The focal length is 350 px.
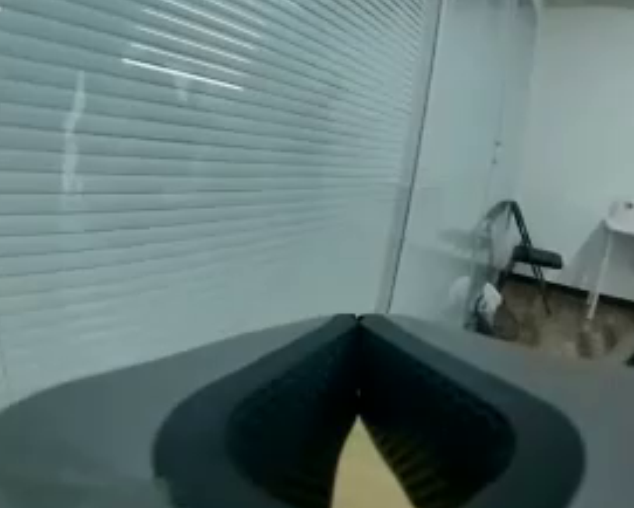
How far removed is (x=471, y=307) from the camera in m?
2.182

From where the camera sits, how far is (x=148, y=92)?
1.288 feet

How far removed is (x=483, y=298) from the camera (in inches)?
89.95

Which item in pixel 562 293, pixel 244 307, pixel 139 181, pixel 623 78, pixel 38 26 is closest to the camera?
pixel 38 26

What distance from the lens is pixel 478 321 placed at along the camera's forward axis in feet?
7.486

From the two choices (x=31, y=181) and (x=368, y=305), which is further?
(x=368, y=305)

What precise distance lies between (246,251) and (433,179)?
777mm

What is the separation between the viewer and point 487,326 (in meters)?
2.225

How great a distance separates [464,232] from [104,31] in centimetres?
160.9

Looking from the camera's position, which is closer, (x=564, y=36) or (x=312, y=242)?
(x=312, y=242)

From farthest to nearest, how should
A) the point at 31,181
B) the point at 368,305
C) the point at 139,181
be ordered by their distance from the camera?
the point at 368,305 > the point at 139,181 > the point at 31,181

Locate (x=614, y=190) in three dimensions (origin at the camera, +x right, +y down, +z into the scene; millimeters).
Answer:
(2592, -371, 2494)

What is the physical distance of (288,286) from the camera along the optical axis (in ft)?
2.506

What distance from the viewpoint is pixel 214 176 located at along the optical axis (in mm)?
523

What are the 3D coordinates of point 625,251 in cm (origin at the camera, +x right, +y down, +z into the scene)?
(267.8, 17.8, 254.8)

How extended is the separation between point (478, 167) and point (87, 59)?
1.601 meters

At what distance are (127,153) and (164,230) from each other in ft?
0.415

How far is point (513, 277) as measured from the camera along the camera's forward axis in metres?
3.025

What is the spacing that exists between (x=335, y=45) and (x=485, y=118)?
1.134m

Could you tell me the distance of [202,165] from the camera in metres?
0.499

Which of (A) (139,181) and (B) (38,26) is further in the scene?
(A) (139,181)

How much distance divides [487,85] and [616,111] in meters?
2.070

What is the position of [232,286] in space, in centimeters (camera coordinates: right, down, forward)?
(-14.7, 6.0, 64.0)
